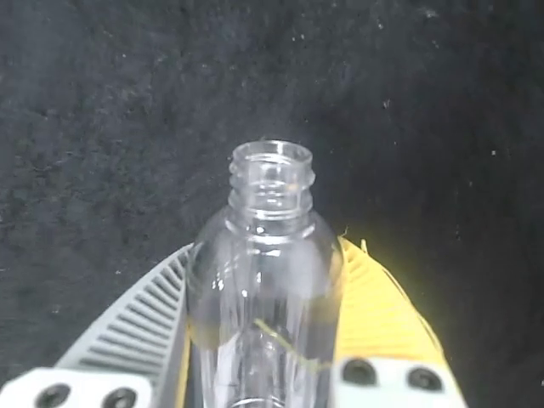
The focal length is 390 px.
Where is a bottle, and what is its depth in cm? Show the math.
Location: (265, 272)
Opposite edges: (187, 274), (340, 274)
Span in the image = 340 − 187 = 153 px
Real span ≈ 4.2 cm
Depth = focal length × real span / span in the image = 390 × 4.2 / 153 = 10.7 cm
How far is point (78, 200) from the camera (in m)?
0.132
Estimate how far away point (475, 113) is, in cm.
12.4
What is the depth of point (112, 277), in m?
0.143
